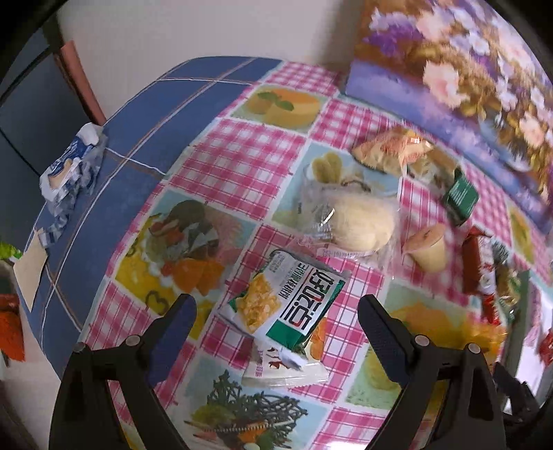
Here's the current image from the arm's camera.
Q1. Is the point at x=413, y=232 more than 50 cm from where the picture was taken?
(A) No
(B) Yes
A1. A

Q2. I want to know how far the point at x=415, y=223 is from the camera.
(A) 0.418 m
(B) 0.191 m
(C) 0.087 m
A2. B

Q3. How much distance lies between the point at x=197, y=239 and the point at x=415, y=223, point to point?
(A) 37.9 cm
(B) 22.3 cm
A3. B

